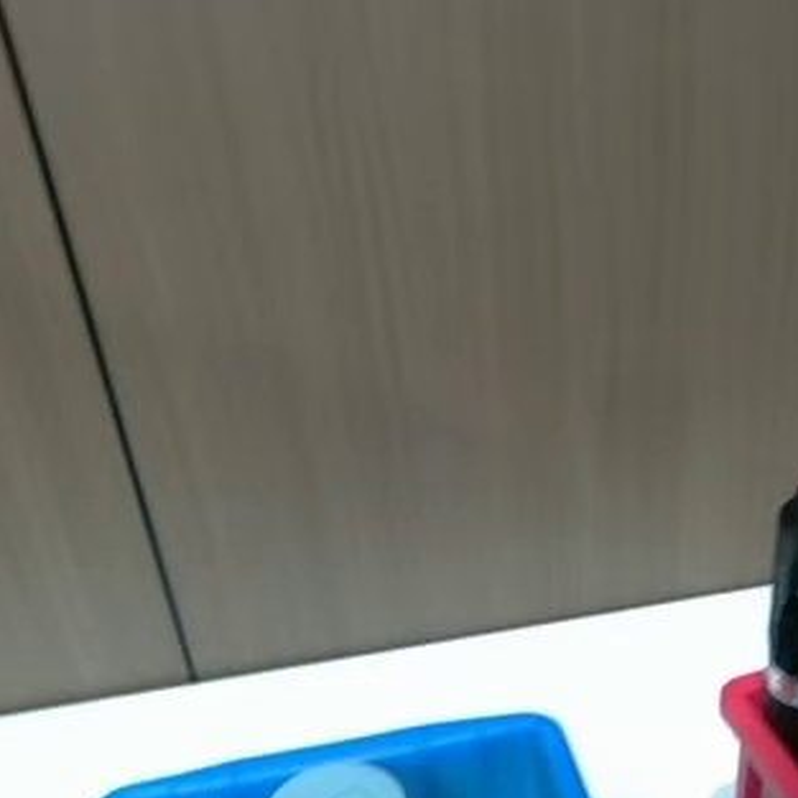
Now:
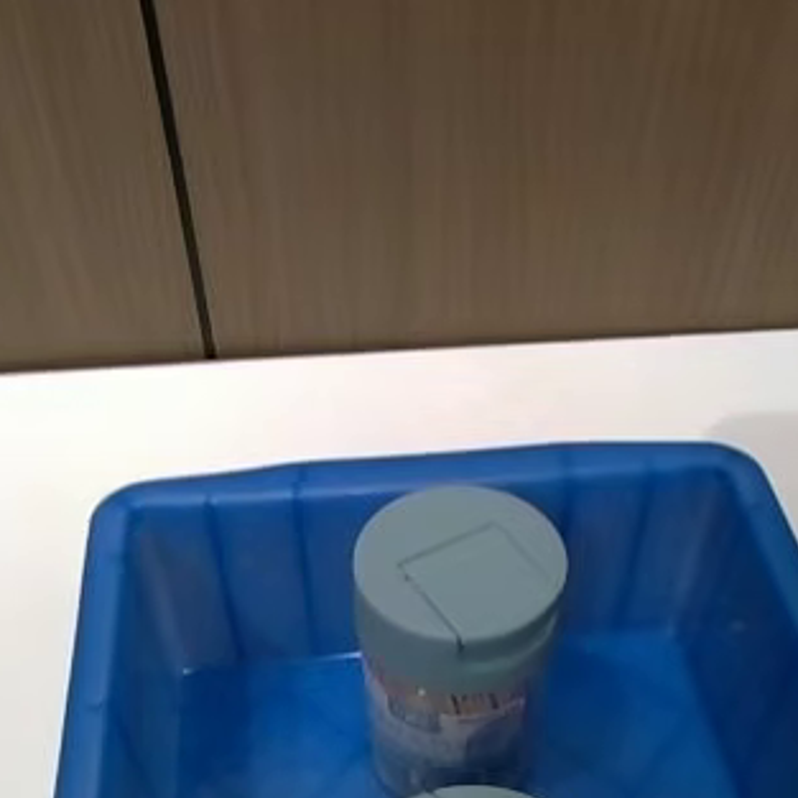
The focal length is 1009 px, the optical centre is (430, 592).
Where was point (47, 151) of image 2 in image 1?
[63, 553]
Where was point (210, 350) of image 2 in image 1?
[193, 674]
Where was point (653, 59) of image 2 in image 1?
[485, 442]
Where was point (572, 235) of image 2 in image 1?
[453, 562]
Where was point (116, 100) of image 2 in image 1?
[110, 515]
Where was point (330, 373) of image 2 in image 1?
[283, 683]
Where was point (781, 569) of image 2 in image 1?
out of view
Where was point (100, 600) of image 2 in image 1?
out of view
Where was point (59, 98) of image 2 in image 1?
[71, 519]
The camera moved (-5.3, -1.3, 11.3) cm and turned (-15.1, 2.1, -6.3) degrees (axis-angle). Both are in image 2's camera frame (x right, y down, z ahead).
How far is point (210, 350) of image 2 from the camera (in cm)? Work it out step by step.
Match in image 1: (193, 674)
Lens distortion: small
Corrected for the turn = (193, 674) rotated by (15.1, -2.1, 6.3) degrees = (156, 376)
Shift in x = 156 − 210 = -54 px
Pixels from centre = 156 − 430 = -274 px
Depth = (focal length × move right − pixels from centre × move ahead) / shift = (1009 × (-5.3) − (-274) × 11.3) / (-54) = (-5347.7 − (-3096.2)) / (-54) = -2251.5 / (-54) = 41.7 cm
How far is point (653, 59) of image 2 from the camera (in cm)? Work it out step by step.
Match in image 1: (485, 442)
Lens distortion: small
Corrected for the turn = (485, 442) rotated by (15.1, -2.1, 6.3) degrees = (483, 159)
Shift in x = 483 − 653 = -170 px
Pixels from centre = 483 − 430 = 53 px
Depth = (focal length × move right − pixels from centre × move ahead) / shift = (1009 × (-5.3) − 53 × 11.3) / (-170) = (-5347.7 − 598.9) / (-170) = -5946.6 / (-170) = 35.0 cm
